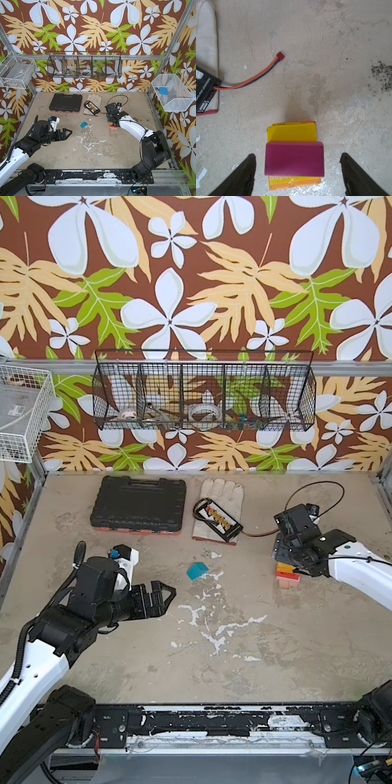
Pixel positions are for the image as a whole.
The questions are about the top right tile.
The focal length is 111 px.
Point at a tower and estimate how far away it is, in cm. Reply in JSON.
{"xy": [294, 184], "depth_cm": 12.1}
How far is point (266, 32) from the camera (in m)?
0.234
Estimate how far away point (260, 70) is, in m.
0.221
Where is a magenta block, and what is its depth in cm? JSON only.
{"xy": [294, 159], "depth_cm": 11.1}
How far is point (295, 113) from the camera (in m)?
0.206
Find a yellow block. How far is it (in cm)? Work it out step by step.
Position in the image: (292, 134)
Edge pixels: (267, 133), (316, 131)
Apparent size = √((316 − 267)² + (133 − 131)²) = 49 px
Real size ≈ 5.8 cm
Distance = focal length × real size / apparent size = 111 × 5.8 / 49 = 13.1 cm
